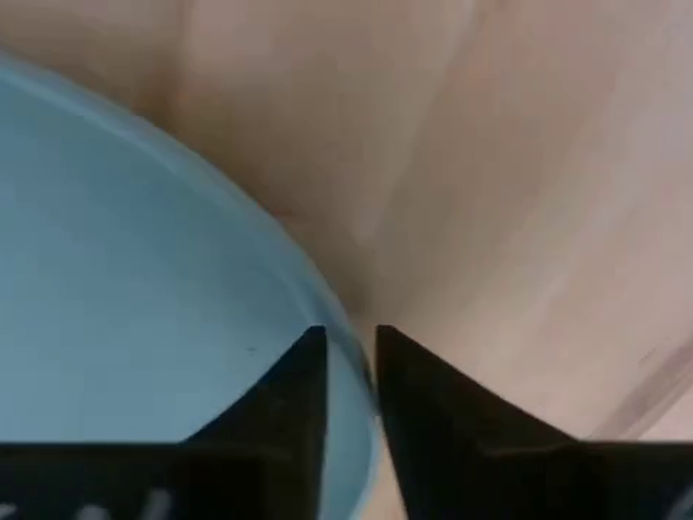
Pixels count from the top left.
Estimate the camera's range to the spot at (150, 289). [centimeters] Leave out the unit. Answer: 10.5
Estimate the camera's range to the spot at (355, 55). [centimeters] Leave out the unit. Answer: 8.4
Estimate the camera's range to the spot at (412, 194). [centimeters] Leave out the unit. Answer: 10.0
Estimate the camera's range to the spot at (575, 75). [centimeters] Leave out the unit. Answer: 8.7
Estimate the camera's range to the spot at (576, 285). [centimeters] Leave out the unit. Answer: 11.4
